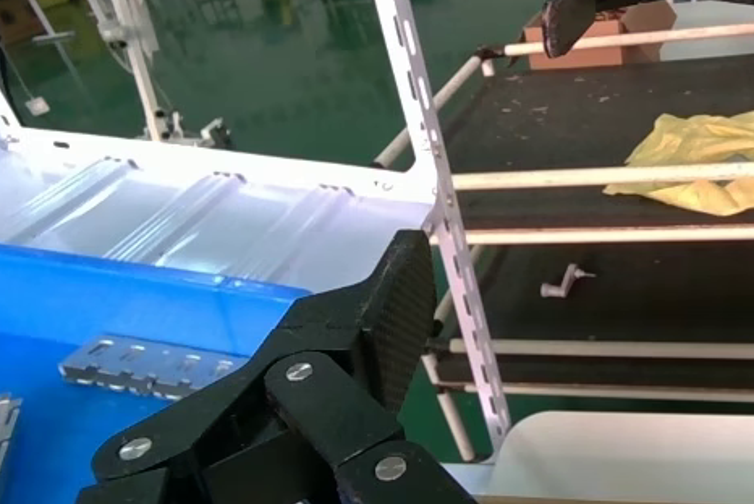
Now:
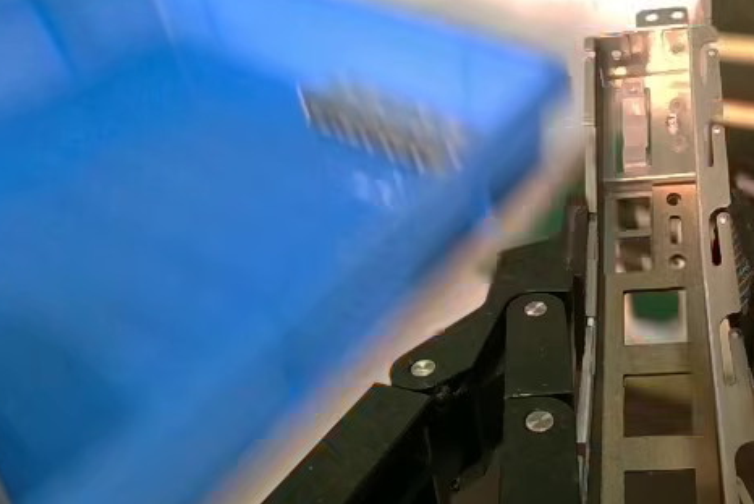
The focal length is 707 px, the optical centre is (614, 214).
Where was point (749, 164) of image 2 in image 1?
[555, 270]
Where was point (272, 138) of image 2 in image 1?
[32, 416]
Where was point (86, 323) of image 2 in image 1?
out of view
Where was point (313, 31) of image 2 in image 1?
[63, 299]
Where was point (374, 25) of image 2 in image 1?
[127, 288]
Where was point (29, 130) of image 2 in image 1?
out of view
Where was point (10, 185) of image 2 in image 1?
out of view
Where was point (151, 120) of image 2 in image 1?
out of view
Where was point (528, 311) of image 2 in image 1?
on the gripper
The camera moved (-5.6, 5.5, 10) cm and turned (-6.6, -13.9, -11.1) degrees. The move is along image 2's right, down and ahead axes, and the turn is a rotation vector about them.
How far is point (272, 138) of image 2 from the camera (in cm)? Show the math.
In image 1: (32, 416)
Lens distortion: too large to triangulate
Depth ≈ 42.5 cm
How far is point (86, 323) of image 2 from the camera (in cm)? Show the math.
In image 1: out of view, so can't triangulate
Depth ≈ 31.6 cm
